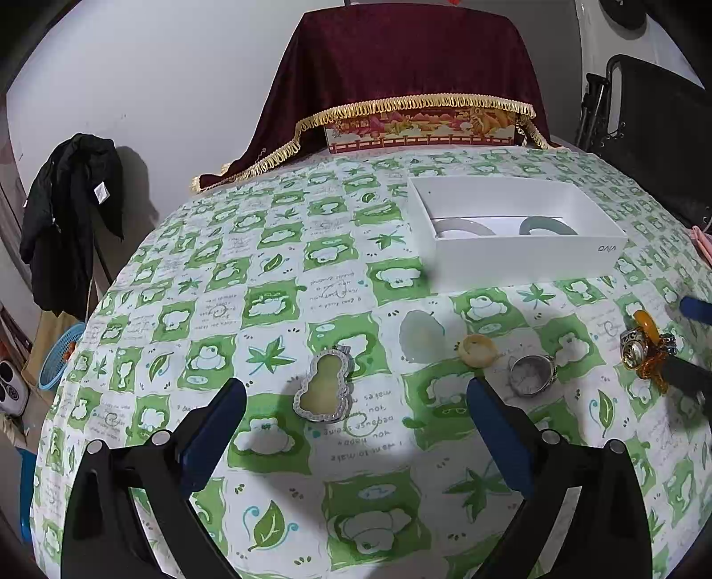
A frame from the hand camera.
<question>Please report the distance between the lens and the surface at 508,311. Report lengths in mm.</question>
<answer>About 162 mm</answer>
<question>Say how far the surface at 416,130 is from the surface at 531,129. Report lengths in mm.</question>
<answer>About 278 mm</answer>
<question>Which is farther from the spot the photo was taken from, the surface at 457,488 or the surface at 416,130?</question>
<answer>The surface at 416,130</answer>
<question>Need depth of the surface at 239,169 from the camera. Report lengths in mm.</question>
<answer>About 457 mm</answer>
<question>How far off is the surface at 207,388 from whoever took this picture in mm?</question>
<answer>About 144 mm</answer>
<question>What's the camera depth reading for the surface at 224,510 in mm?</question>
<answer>About 93 mm</answer>
